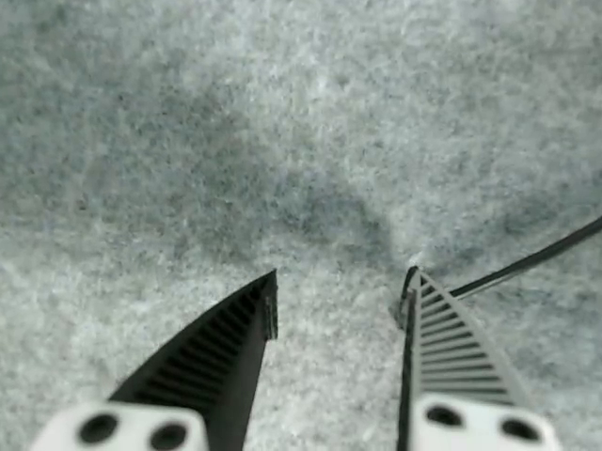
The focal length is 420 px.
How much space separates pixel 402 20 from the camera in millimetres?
114

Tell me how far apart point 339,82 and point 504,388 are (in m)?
0.08

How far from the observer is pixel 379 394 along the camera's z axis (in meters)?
0.14

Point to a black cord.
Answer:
(527, 264)

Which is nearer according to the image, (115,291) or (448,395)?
(448,395)

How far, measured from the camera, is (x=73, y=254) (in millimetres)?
130

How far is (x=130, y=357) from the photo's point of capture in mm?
137

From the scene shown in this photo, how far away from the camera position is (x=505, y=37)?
115mm

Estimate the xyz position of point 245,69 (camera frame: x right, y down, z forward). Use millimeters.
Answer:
(-15, -43, 118)

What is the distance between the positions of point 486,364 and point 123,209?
0.10 metres

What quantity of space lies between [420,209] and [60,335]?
120mm

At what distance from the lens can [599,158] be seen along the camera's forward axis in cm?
12.2

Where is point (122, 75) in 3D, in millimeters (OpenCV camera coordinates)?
(-49, -42, 119)

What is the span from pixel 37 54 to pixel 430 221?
4.77 inches

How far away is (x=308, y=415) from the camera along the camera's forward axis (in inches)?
5.59

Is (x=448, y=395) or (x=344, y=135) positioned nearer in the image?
(x=448, y=395)

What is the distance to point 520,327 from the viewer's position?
134mm

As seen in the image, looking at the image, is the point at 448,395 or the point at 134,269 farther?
the point at 134,269
